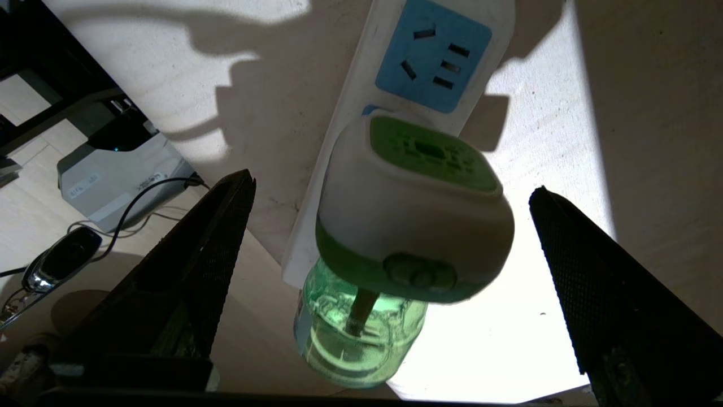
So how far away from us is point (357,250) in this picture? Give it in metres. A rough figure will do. It's about 0.09 m away.
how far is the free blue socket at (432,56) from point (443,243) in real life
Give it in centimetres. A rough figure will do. approx 9 cm
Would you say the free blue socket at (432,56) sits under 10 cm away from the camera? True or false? false
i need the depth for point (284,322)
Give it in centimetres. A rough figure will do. I'd estimate 144 cm.
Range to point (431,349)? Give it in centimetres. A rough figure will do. It's about 27 cm away.
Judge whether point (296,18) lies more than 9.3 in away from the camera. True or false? false
